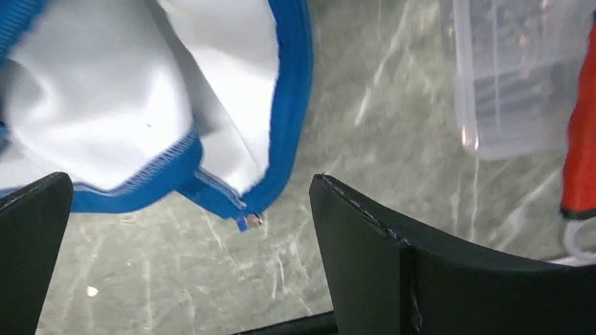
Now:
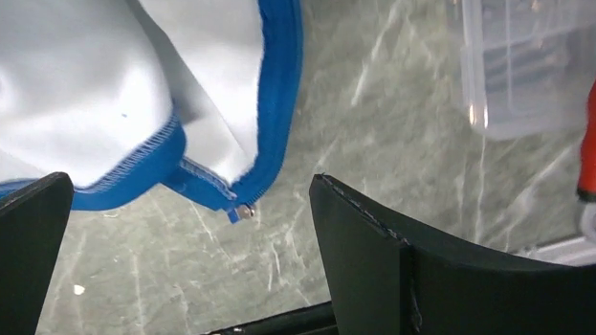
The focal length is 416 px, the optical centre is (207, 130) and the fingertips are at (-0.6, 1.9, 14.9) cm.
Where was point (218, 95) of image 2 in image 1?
[234, 110]
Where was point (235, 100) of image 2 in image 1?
[250, 114]
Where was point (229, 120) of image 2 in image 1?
[243, 133]
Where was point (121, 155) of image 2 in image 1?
[143, 162]
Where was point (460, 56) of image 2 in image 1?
[454, 83]
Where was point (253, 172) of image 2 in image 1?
[262, 183]
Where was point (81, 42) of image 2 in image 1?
[117, 58]
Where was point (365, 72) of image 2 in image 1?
[368, 95]
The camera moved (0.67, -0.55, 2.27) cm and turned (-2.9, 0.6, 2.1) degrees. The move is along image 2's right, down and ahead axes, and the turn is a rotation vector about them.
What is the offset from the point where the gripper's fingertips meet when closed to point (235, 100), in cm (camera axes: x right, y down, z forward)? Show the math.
Match in image 1: (250, 114)
Lens distortion: small
Without the rotation = (250, 114) rotated by (2.9, -0.6, -2.1) degrees = (245, 91)
Disparity in x = 245 − 235 = 10 px
Pixels from centre = 245 − 207 = 38 px
Depth = (focal length × move right − pixels from centre × move ahead) / disparity = (416 × 0.67 − 38 × 2.27) / 10 = (278.72 − 86.26) / 10 = 192.46 / 10 = 19.2 cm
Right of the camera = (x − centre x) × depth / focal length = (235 − 207) × 19.2 / 416 = 1.3 cm
Down from the camera = (y − centre y) × depth / focal length = (100 − 130) × 19.2 / 416 = -1.4 cm
From the fingertips = (right, down, depth) − fingertips = (1.3, -1.4, 19.2) − (-0.6, 1.9, 14.9) = (1.9, -3.3, 4.3) cm
Is that point where the fingertips would close? no
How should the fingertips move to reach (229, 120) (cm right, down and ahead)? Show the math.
Match in image 1: (243, 133)
Lens distortion: small
Without the rotation = (243, 133) rotated by (2.9, -0.6, -2.1) degrees = (238, 111)
Disparity in x = 238 − 229 = 9 px, too small to triangulate
Depth by eye ≈ 20.7 cm
Right of the camera = (x − centre x) × depth / focal length = (229 − 207) × 20.7 / 416 = 1.1 cm
Down from the camera = (y − centre y) × depth / focal length = (120 − 130) × 20.7 / 416 = -0.5 cm
From the fingertips = (right, down, depth) − fingertips = (1.1, -0.5, 20.7) − (-0.6, 1.9, 14.9) = (1.7, -2.4, 5.8) cm
Is that point where the fingertips would close? no
